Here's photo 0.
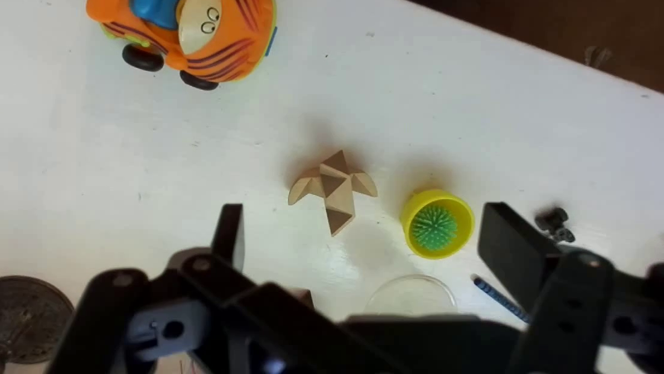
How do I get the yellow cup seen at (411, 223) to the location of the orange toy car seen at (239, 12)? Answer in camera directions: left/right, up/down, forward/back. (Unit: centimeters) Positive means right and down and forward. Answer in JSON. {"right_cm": -13.2, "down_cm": -14.2, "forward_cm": -9.3}
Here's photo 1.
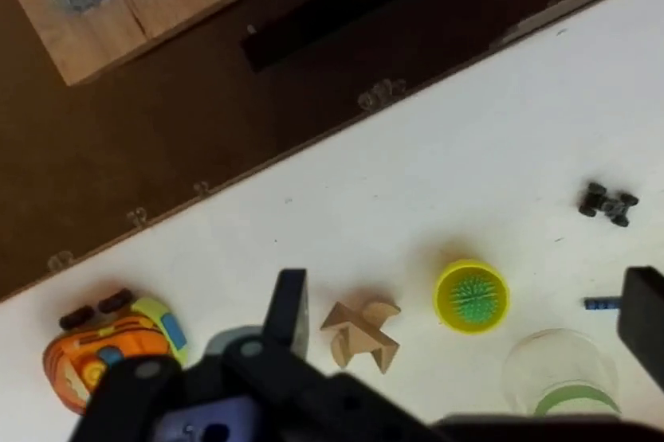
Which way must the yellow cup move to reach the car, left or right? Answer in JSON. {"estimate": "left"}
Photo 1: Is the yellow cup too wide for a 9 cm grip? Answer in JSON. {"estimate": false}
